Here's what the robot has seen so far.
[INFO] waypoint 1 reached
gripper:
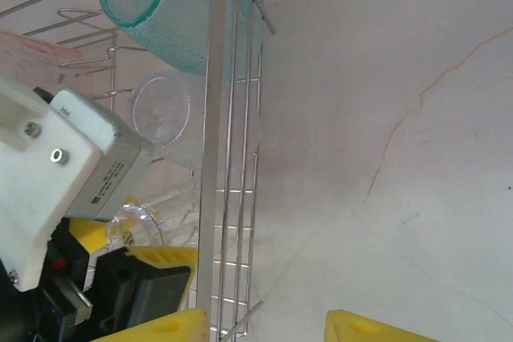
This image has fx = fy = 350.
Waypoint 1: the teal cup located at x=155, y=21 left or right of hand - Left.
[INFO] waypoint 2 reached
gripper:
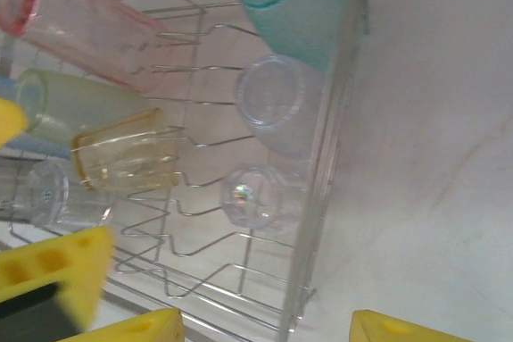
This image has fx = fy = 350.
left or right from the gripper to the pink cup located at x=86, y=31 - Left.
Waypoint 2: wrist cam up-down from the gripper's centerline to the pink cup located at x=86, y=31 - 6.7 cm up.
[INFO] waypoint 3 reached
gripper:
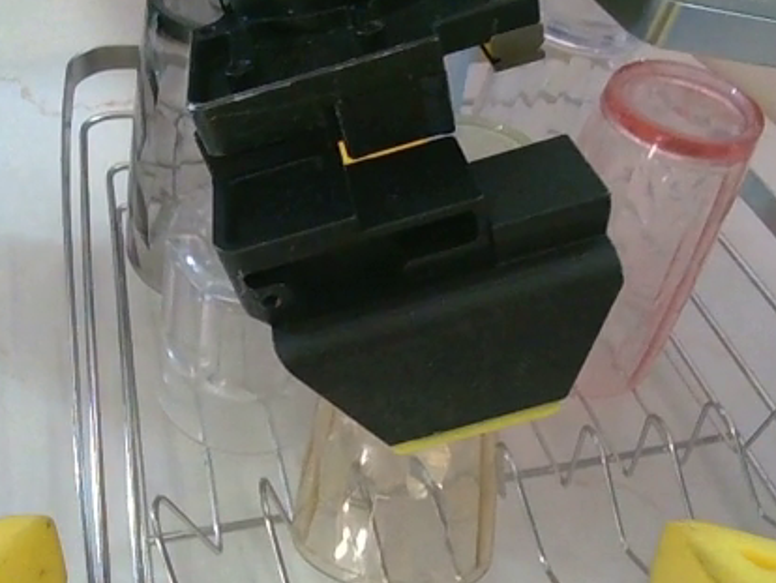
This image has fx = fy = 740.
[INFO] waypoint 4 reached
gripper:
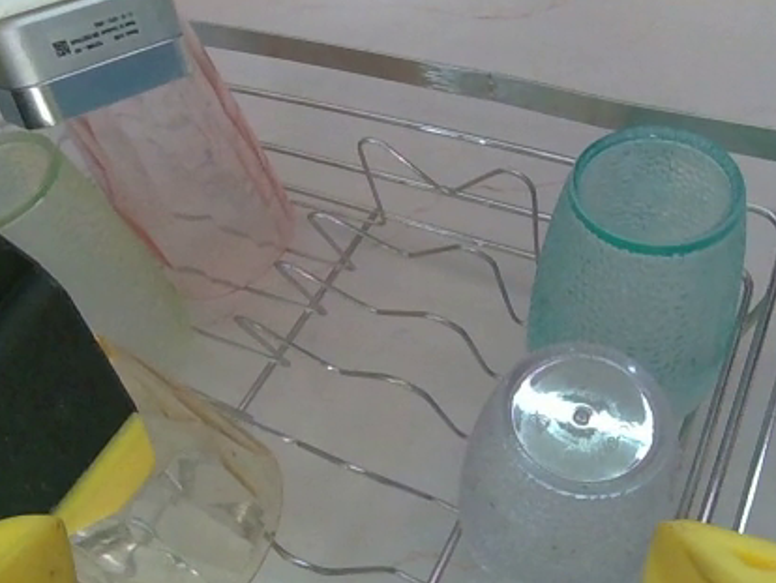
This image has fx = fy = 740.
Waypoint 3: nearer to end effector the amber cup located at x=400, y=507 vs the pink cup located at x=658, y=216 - The amber cup.
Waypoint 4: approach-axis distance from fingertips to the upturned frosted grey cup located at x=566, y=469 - 9.2 cm.
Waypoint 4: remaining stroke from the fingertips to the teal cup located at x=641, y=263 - 13.5 cm.
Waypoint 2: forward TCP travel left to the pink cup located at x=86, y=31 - 27.6 cm.
